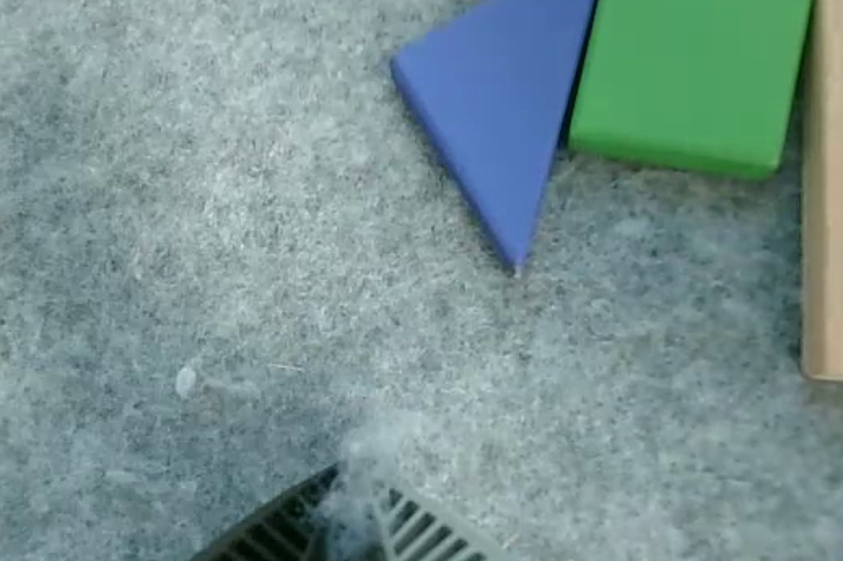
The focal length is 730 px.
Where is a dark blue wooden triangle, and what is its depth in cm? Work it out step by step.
Location: (506, 95)
Opposite edges: (397, 86), (565, 127)
Size in pixels = sqrt((565 - 397)**2 + (127 - 86)**2) = 173 px
Actual size ~ 3.2 cm
Distance from the camera = focal length * actual size / size in pixels = 730 * 3.2 / 173 = 13.5 cm
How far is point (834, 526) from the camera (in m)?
0.122
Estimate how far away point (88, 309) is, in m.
0.154
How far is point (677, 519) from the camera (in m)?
0.126
